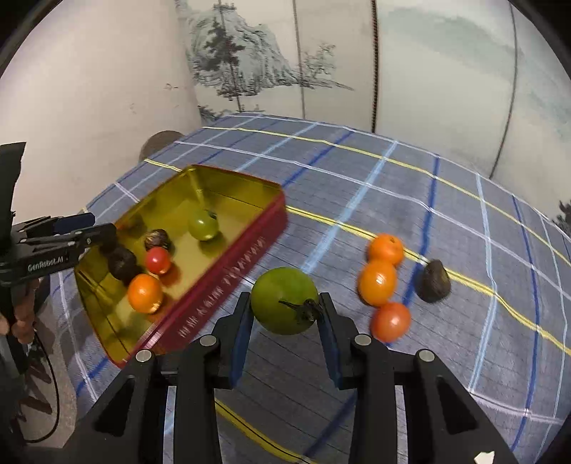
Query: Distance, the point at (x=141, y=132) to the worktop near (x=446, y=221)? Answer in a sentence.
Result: Going straight from the point at (x=141, y=132) to the worktop near (x=446, y=221) covers 1.813 meters.
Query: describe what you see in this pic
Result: A black gripper holds a round green fruit over a cloth-covered table with other fruits on it, beside a tilted box with more fruits inside and another robot arm at the left.
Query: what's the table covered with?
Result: A grey floral cloth with blue and yellow stripes covers it.
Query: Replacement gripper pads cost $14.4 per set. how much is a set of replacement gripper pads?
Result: A set costs $14.4.
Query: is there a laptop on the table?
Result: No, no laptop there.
